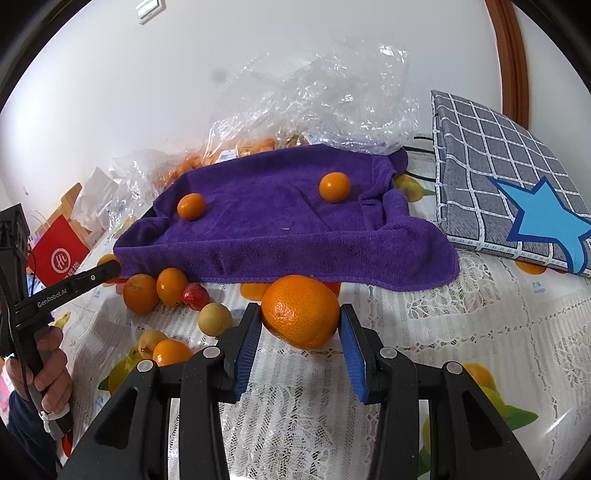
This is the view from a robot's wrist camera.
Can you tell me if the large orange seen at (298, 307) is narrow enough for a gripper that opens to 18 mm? No.
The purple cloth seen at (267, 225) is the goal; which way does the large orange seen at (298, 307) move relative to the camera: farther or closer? Farther.
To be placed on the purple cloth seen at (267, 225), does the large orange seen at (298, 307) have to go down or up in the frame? Up.
